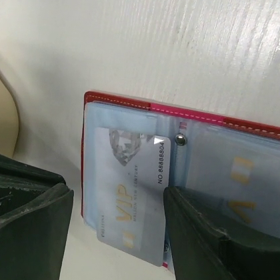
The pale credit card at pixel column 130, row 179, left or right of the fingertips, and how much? Right: 0.8 centimeters
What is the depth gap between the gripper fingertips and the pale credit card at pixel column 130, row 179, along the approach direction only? 1.3 centimeters
